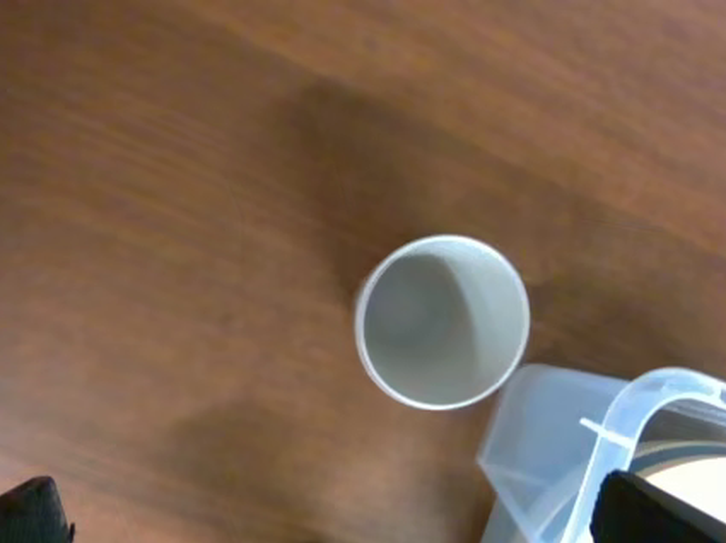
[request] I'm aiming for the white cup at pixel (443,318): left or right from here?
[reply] right
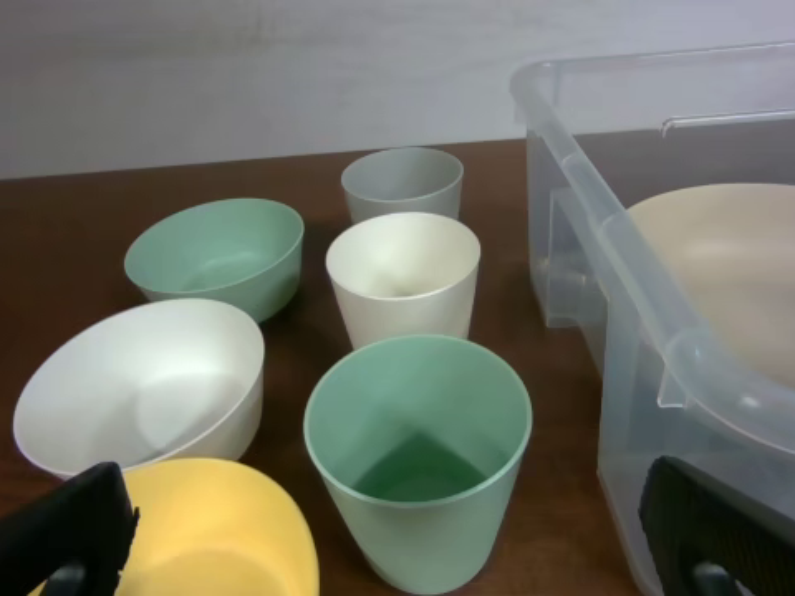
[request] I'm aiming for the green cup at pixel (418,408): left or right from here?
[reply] right
